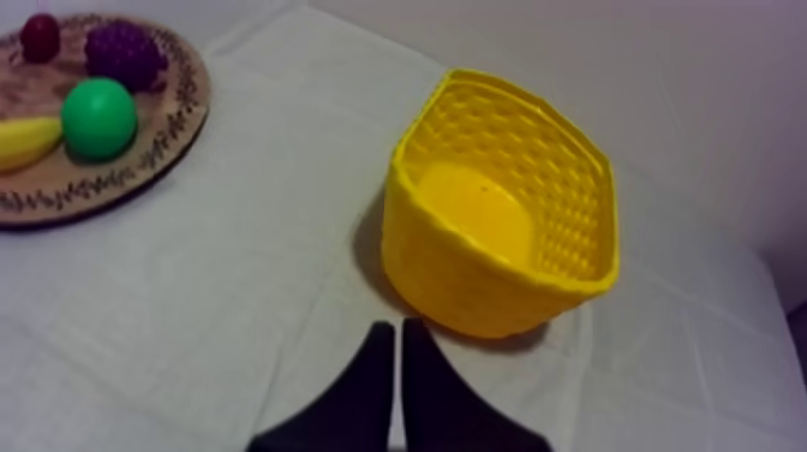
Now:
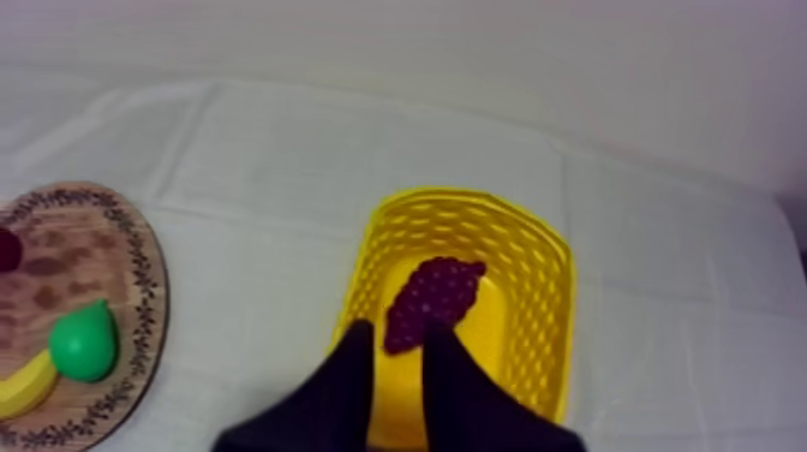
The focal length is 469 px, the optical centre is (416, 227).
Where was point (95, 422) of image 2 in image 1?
[71, 199]
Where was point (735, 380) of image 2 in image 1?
[729, 373]
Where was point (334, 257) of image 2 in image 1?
[376, 145]
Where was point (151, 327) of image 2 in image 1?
[179, 133]
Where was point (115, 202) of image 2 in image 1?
[176, 41]
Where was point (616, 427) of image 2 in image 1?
[629, 371]
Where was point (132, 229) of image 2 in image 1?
[187, 61]
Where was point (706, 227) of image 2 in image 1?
[697, 246]
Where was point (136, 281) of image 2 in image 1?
[176, 97]
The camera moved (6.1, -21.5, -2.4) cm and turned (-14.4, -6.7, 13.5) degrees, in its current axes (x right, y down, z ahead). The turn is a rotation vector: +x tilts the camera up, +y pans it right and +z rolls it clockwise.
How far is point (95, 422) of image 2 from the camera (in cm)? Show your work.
In image 1: (71, 199)
Lens distortion: too large to triangulate
Depth ≈ 32.8 cm
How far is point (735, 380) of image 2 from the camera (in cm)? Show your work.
In image 1: (729, 373)
Lens distortion: too large to triangulate
Depth ≈ 44.0 cm
